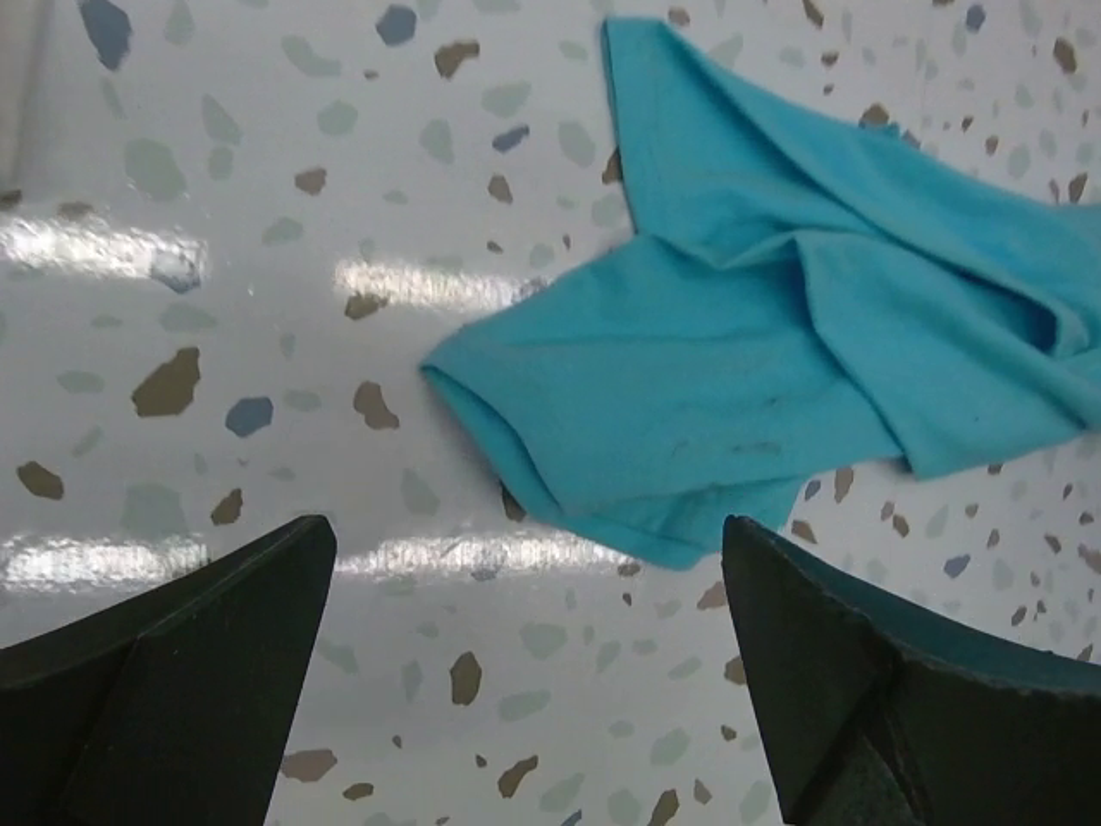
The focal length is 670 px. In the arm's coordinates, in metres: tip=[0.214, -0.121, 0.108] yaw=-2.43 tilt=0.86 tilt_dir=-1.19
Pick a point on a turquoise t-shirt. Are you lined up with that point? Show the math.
Turquoise t-shirt: pixel (823, 302)
Spot straight below the gripper: (435, 472)
Error right in the image ≈ 0.160 m
Error up in the image ≈ 0.067 m
Image right, in the arm's axes = (cos(yaw), sin(yaw)) = (cos(-2.43), sin(-2.43)) = (-0.757, -0.653)
Image up, in the arm's axes = (-sin(yaw), cos(yaw)) = (0.653, -0.757)
Move = error right × image right + error up × image up = 0.160 × (-0.757, -0.653) + 0.067 × (0.653, -0.757) = (-0.077, -0.155) m
New position = tip + move = (0.214, -0.121) + (-0.077, -0.155) = (0.137, -0.276) m
Length of the move = √((-0.077)² + (-0.155)²) = 0.173 m
Lined up (within 0.02 m)? 0.173 ≥ 0.02, so no
